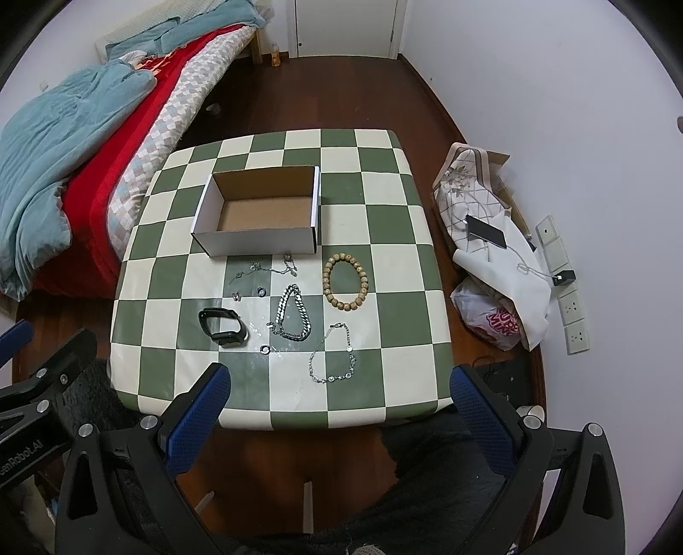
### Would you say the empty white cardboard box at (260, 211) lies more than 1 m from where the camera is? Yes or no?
No.

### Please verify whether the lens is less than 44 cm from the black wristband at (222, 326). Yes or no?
Yes.

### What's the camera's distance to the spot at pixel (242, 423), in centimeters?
About 30.9 cm.

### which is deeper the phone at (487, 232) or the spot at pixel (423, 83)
The spot at pixel (423, 83) sits farther back.

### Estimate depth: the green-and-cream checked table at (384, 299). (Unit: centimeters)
Maybe 37.6 cm.

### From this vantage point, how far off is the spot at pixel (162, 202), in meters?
About 0.430 m.

